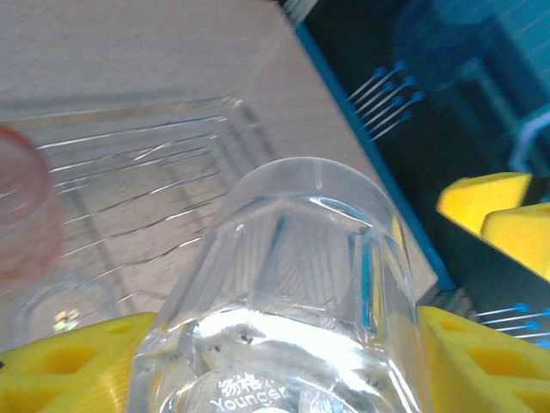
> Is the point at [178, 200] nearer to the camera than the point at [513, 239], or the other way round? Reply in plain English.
The point at [513, 239] is nearer the lens.
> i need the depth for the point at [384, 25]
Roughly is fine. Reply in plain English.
0.67 m or so.
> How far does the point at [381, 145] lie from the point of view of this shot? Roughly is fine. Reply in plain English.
Close to 0.74 m.
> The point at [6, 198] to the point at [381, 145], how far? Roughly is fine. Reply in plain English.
Estimated: 0.69 m.
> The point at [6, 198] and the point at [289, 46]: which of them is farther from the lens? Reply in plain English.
That's the point at [289, 46].
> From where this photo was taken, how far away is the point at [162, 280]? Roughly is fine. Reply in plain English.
About 0.37 m from the camera.
